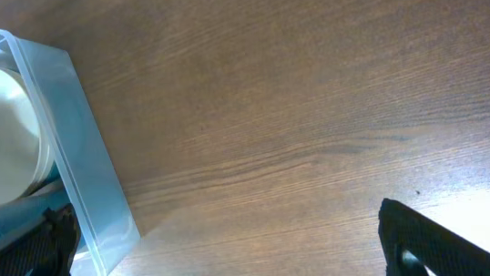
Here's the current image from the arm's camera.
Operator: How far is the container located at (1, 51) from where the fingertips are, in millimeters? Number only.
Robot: 379
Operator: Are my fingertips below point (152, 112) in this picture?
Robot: yes
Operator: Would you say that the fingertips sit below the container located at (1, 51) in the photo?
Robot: yes
